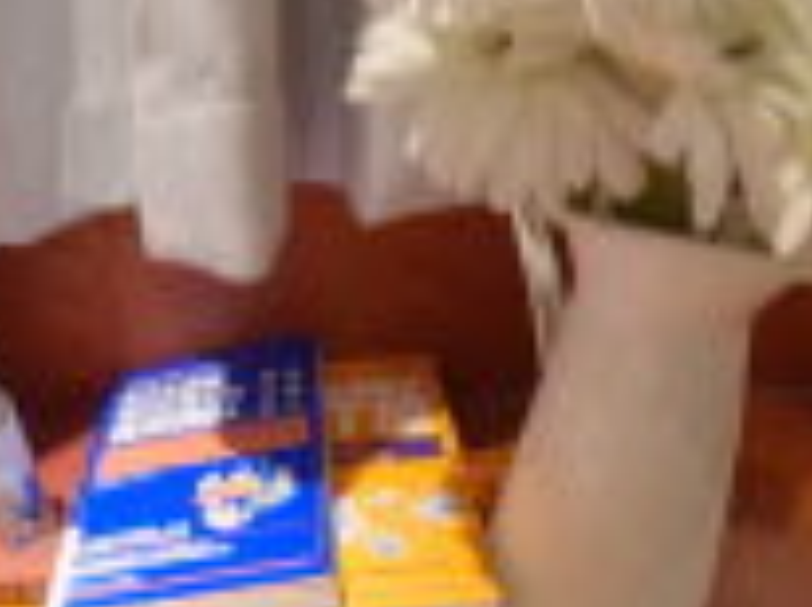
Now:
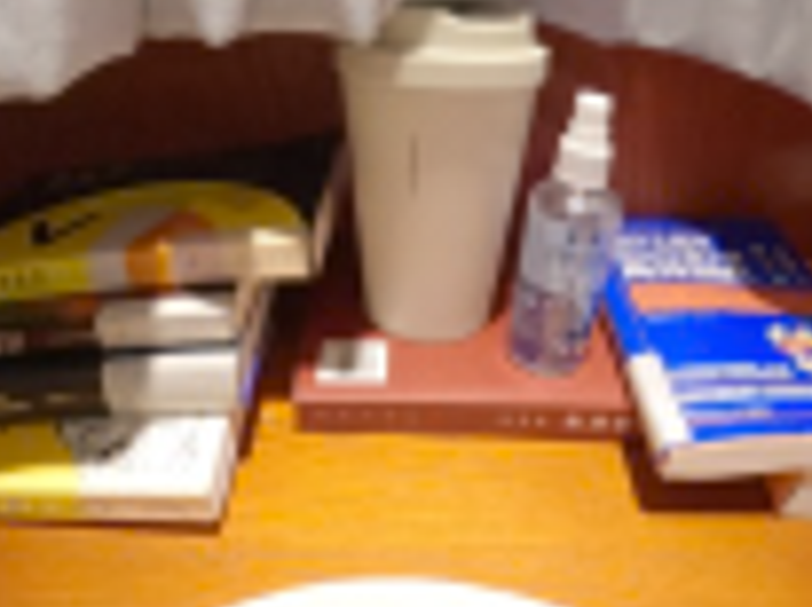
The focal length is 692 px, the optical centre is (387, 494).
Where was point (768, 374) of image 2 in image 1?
[166, 536]
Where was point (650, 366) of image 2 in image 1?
[71, 541]
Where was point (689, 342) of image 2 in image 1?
[115, 511]
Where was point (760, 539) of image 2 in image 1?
out of view
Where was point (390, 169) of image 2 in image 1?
out of view
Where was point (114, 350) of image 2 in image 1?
out of view
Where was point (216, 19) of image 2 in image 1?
out of view
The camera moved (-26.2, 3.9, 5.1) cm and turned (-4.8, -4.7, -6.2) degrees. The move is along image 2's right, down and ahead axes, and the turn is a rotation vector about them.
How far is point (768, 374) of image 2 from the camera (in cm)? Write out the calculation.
In image 1: (166, 536)
Lens distortion: too large to triangulate
Estimated depth: about 28.6 cm
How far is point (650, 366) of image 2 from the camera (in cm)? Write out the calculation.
In image 1: (71, 541)
Lens distortion: too large to triangulate
Estimated depth: about 30.0 cm
